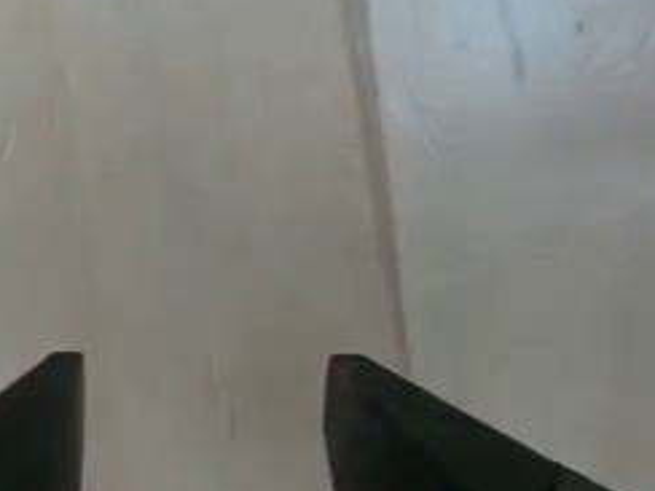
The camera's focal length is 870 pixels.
What's the depth of the spot at pixel x=111, y=291 in this frame? I need it in millimeters.
=> The estimated depth of the spot at pixel x=111, y=291 from the camera is 125 millimeters.
What's the distance to the spot at pixel x=484, y=97 from the camera position? I need it in millimeters.
=> The distance from the camera to the spot at pixel x=484, y=97 is 126 millimeters.
Let me check the distance from the spot at pixel x=484, y=97 to the spot at pixel x=143, y=146. I need it in millimeters.
=> In the real scene, the spot at pixel x=484, y=97 and the spot at pixel x=143, y=146 are separated by 47 millimeters, point to point.
If I'm looking through this camera, how far away is the spot at pixel x=508, y=237? I need it in millimeters.
=> The z-distance from the camera to the spot at pixel x=508, y=237 is 129 millimeters.
Along the viewing direction, how far away is the spot at pixel x=143, y=146? I need it in millimeters.
=> The spot at pixel x=143, y=146 is at a depth of 122 millimeters.
Measure the spot at pixel x=508, y=237 to the spot at pixel x=111, y=291, straight line. I need it in millimeters.
=> The Euclidean distance from the spot at pixel x=508, y=237 to the spot at pixel x=111, y=291 measures 56 millimeters.
camera to the spot at pixel x=41, y=135 distance pls
I need it in millimeters.
=> The distance between the lens and the spot at pixel x=41, y=135 is 121 millimeters.
